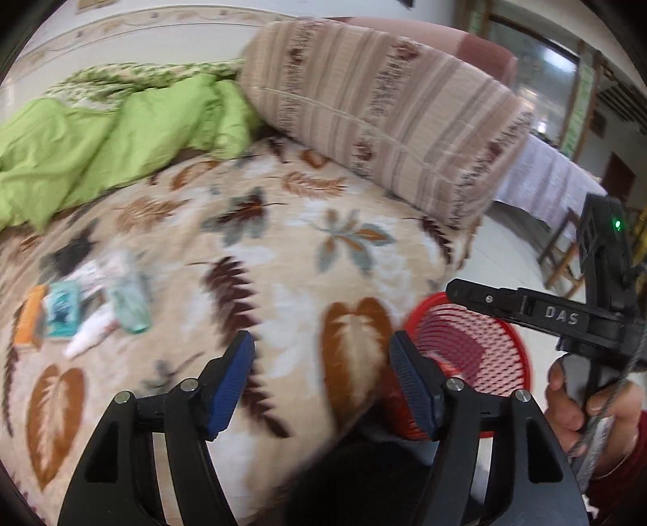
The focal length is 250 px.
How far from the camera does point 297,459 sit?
0.572 feet

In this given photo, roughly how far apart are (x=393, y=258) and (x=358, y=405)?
0.720 feet

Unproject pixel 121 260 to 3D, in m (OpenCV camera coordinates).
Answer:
(-0.235, -0.011, 0.221)

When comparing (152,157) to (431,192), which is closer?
(431,192)

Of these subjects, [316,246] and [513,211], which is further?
[513,211]

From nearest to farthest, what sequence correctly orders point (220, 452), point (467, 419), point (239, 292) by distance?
point (467, 419)
point (220, 452)
point (239, 292)

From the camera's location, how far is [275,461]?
167 mm

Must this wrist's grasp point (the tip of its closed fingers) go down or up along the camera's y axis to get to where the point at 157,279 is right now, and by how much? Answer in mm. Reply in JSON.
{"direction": "up", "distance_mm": 22}

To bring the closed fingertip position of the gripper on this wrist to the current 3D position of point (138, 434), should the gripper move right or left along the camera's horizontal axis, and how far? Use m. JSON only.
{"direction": "left", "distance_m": 0.058}

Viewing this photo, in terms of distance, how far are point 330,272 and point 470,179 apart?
0.983ft

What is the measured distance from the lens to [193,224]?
0.363 meters

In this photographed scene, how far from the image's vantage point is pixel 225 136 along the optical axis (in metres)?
0.546

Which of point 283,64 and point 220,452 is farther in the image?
point 283,64

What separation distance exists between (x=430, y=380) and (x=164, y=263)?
34.4 cm

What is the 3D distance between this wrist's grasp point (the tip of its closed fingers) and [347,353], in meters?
0.134

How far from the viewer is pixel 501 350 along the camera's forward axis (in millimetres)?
293

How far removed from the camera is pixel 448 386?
7.0 cm

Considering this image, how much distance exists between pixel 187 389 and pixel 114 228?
17.21 inches

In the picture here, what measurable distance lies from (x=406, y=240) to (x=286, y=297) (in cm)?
23.6

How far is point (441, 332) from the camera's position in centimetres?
35.6

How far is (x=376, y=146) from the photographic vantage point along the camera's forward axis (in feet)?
1.573

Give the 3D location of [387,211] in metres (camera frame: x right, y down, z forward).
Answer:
(0.128, -0.115, 0.469)

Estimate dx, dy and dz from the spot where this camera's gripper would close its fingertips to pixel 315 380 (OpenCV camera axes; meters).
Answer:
(-0.007, 0.071, 0.093)

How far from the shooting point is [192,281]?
0.282m

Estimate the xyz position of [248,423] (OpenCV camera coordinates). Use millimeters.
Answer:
(-65, 134, 182)

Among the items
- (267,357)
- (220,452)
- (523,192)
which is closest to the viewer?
(220,452)

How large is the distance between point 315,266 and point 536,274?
5.298 feet
